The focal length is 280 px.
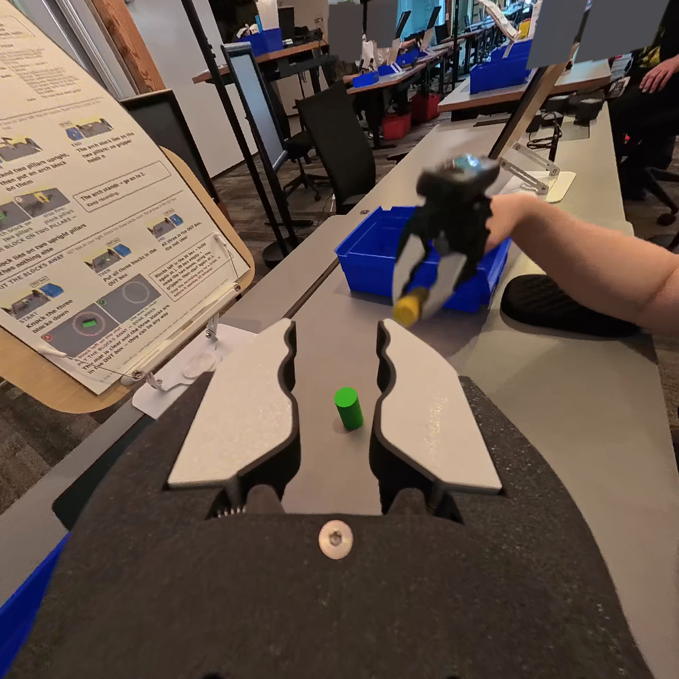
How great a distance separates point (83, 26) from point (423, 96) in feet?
14.03

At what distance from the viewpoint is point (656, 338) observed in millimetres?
1206

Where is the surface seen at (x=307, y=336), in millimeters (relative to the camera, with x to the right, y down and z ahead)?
(-63, -7, 561)

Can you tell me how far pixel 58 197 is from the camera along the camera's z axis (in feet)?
1.08

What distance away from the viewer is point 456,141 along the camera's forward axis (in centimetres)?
135.8

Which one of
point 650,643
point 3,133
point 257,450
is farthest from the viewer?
point 3,133

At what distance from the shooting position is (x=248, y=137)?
16.237 feet

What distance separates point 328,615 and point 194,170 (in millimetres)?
1143

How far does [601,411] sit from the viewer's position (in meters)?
0.36

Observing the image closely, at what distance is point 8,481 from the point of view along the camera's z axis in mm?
1355

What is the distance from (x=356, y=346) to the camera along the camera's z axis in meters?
0.52

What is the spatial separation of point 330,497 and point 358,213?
91.5 centimetres

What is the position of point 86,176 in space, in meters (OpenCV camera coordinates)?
(-0.310, -0.200, 0.349)

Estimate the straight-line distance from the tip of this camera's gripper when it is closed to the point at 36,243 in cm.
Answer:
38.5

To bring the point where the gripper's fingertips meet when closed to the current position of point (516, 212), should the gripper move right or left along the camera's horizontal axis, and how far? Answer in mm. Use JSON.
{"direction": "right", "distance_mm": 213}

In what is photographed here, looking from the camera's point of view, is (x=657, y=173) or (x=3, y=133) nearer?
(x=3, y=133)

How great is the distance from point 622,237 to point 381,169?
363.9 cm

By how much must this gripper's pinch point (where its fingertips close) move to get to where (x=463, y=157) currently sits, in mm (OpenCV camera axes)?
(116, -161, 121)

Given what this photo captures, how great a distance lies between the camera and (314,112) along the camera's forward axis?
1245 millimetres

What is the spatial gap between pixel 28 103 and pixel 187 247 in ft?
0.69

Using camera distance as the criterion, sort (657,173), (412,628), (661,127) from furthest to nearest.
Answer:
(657,173)
(661,127)
(412,628)

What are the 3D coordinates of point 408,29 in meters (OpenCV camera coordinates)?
(1.080, -4.822, 4.427)

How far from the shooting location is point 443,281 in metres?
0.34

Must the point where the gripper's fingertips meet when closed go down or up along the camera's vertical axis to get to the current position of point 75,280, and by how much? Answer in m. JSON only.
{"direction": "up", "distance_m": 0.062}

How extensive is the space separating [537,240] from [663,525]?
32.4 centimetres

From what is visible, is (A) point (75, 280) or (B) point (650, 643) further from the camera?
(A) point (75, 280)

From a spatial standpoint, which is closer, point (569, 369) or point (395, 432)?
point (395, 432)
